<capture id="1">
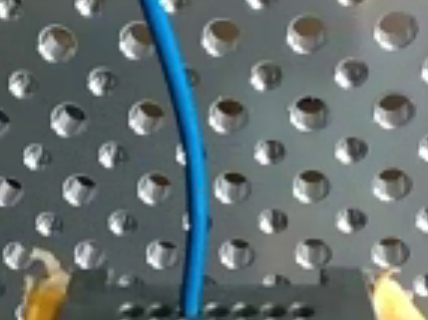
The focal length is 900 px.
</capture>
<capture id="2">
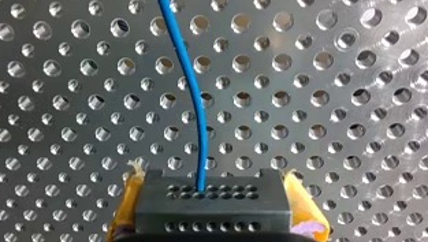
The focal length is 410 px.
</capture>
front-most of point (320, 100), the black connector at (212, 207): black connector at (212, 207)
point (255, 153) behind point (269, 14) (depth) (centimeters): 3.6
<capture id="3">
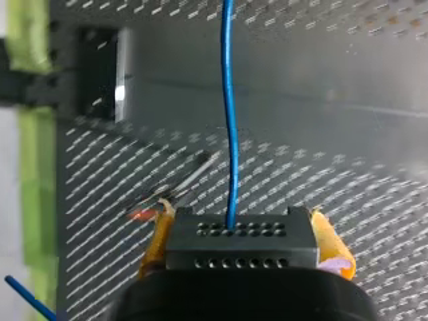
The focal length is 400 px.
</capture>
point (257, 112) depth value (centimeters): 42.5
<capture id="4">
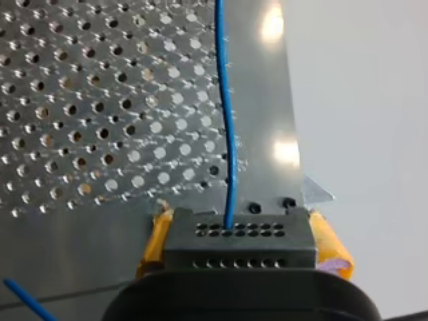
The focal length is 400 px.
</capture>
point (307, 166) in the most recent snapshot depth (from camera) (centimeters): 35.5
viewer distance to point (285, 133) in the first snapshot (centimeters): 22.3
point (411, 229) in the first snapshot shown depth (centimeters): 23.2
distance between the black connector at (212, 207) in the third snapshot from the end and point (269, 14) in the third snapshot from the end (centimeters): 12.0
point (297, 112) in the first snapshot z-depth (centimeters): 22.3
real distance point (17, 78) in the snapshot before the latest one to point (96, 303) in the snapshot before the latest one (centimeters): 30.1
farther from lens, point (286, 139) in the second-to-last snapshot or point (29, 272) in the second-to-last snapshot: point (29, 272) in the second-to-last snapshot
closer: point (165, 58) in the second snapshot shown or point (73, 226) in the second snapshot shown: point (165, 58) in the second snapshot shown
